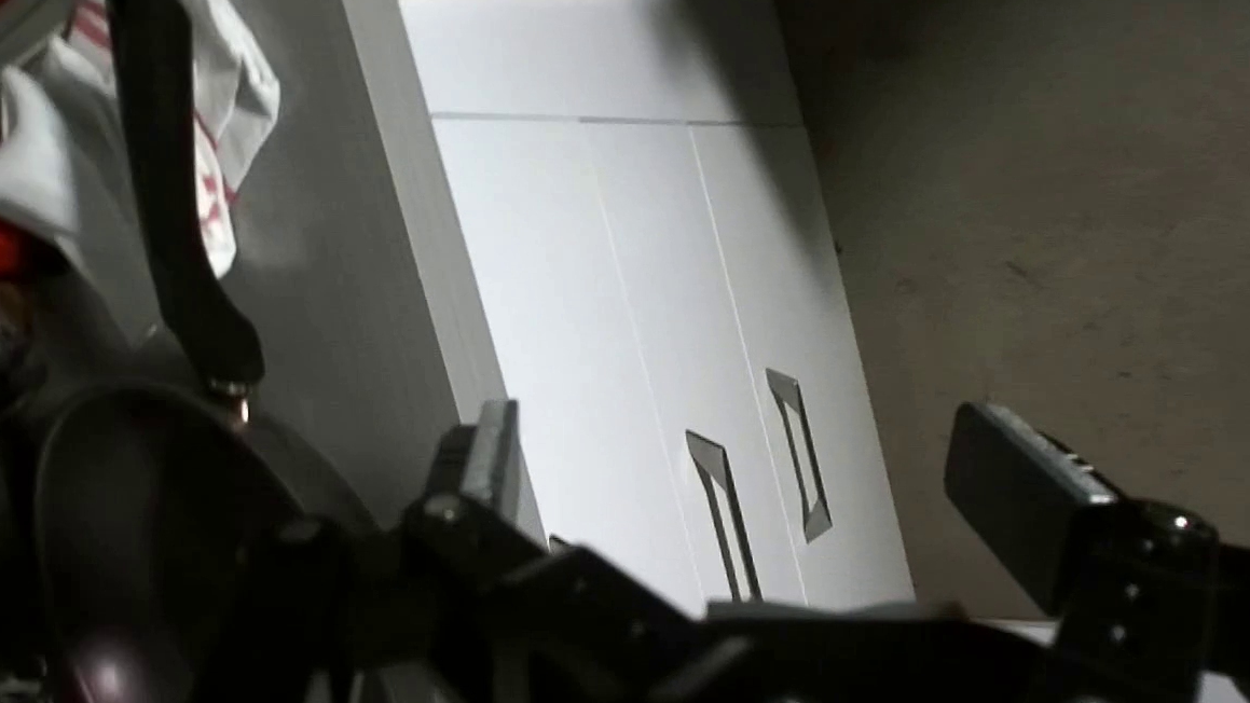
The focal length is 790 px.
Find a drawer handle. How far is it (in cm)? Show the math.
Position in the image: (783, 384)
Edge pixels: (781, 373), (819, 535)
Apparent size = sqrt((819 - 781)**2 + (535 - 373)**2) = 166 px
Actual size ~ 18.2 cm
Distance from the camera = focal length * actual size / apparent size = 790 * 18.2 / 166 = 86.6 cm
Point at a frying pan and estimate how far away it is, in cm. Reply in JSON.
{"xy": [175, 476], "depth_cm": 46.9}
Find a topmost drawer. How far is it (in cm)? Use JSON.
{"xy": [663, 52], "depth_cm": 80.4}
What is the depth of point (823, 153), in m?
1.100
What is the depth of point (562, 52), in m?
0.677
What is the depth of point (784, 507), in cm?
80.5
